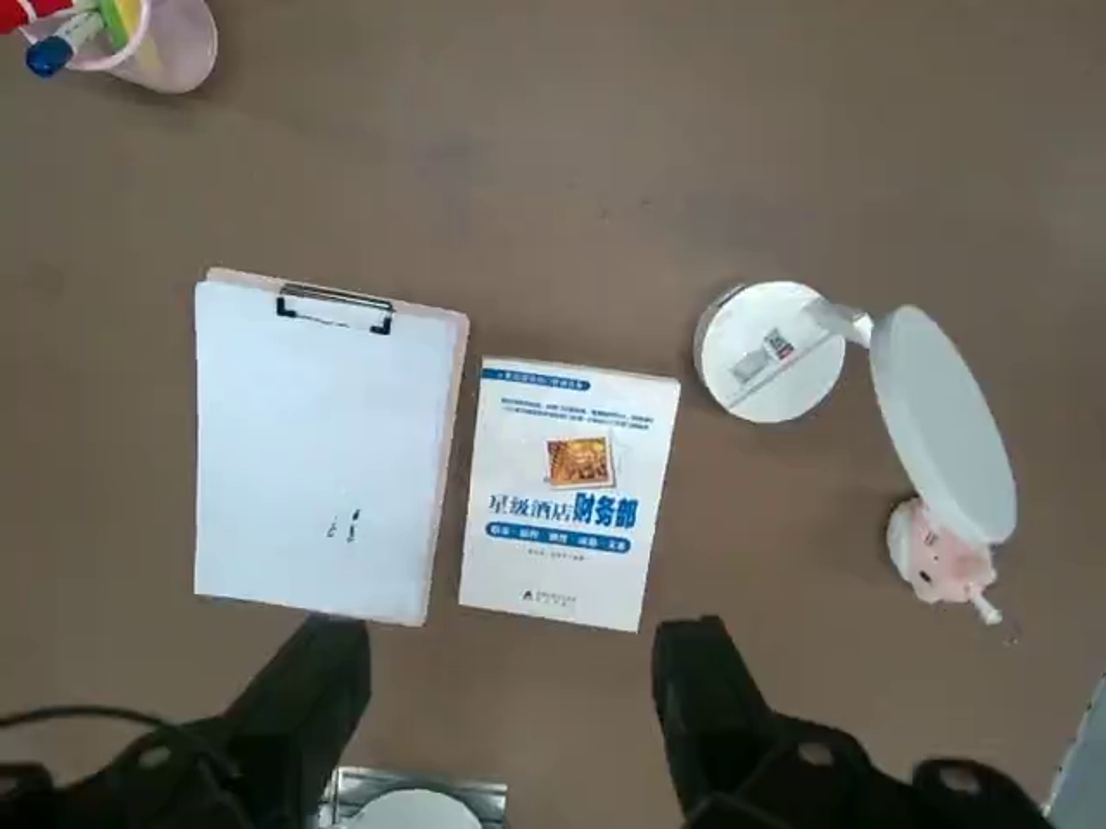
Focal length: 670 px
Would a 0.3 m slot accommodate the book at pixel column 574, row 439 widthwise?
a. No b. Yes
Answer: b
